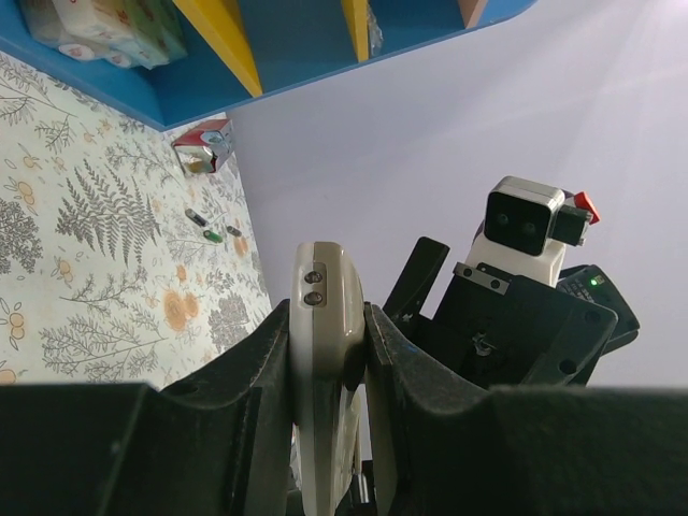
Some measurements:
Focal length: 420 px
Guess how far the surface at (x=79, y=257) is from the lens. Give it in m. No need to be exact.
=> About 0.33 meters from the camera.
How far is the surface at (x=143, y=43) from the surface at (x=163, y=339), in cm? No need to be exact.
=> About 28 centimeters, straight-line.
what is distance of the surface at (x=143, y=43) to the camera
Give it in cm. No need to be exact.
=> That's 39 centimeters.
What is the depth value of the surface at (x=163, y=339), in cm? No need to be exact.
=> I'd say 41 centimeters.
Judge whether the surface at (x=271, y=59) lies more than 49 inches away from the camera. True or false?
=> False
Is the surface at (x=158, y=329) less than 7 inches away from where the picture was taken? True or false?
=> False
